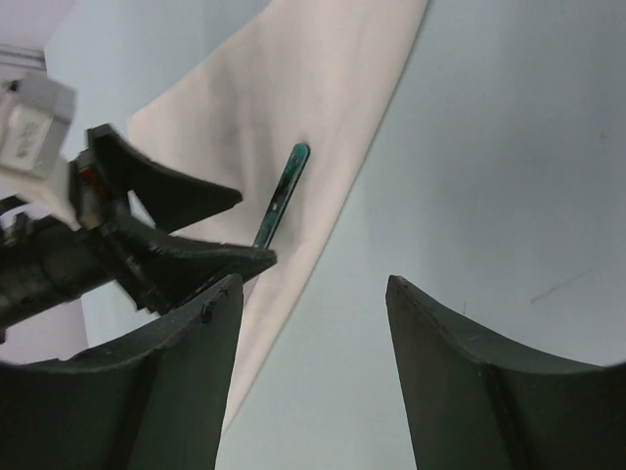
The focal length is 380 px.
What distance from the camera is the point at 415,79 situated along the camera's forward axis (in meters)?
0.224

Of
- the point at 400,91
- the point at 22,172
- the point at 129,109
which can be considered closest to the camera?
the point at 22,172

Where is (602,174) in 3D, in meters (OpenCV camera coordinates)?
(0.127, -0.028, 0.169)

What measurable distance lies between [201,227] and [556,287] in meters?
0.334

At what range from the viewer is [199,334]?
0.094 meters

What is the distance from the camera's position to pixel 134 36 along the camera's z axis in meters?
0.465

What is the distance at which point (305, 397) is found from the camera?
33.2 centimetres

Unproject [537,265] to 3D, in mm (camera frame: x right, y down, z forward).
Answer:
(111, 14, 192)

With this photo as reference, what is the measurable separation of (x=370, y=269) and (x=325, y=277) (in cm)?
4.4

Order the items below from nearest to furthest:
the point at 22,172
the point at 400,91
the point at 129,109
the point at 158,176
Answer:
the point at 22,172, the point at 400,91, the point at 158,176, the point at 129,109

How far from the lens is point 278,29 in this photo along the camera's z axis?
29.5cm

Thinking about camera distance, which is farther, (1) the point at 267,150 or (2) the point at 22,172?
(1) the point at 267,150

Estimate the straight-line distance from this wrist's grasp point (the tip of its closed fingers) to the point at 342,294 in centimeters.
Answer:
14.0

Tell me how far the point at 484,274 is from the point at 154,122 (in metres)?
0.413

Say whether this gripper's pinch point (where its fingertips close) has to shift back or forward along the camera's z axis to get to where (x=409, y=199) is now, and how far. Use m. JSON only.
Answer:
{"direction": "forward", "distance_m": 0.088}

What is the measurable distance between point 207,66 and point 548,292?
34.2cm

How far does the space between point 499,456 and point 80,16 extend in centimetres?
75.4

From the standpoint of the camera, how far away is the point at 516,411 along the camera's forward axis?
54 mm

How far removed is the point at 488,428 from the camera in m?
0.062

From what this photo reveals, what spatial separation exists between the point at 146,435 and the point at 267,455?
372 mm

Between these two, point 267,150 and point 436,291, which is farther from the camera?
point 267,150

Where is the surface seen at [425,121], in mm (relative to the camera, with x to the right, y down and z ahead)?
(63, -68, 223)

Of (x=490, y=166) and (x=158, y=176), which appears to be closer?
(x=490, y=166)

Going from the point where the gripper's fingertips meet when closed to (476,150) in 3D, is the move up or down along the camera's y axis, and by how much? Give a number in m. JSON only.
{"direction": "up", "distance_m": 0.064}

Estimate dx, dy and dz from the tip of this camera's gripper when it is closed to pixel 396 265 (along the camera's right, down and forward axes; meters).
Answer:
(0.053, 0.001, 0.101)

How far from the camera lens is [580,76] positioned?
169 millimetres

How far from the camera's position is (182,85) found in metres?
0.402
